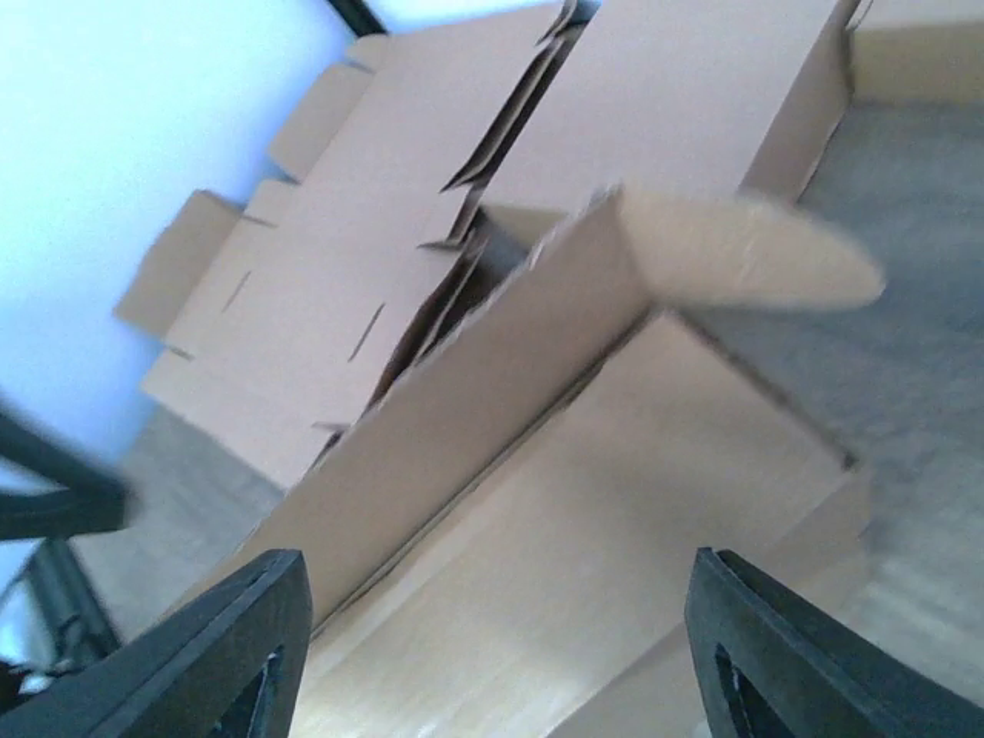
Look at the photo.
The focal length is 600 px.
Distance of the cardboard @ 709,108 from the gripper fingertips? Tell me briefly.
The cardboard @ 709,108 sits 34.9 centimetres from the gripper's fingertips.
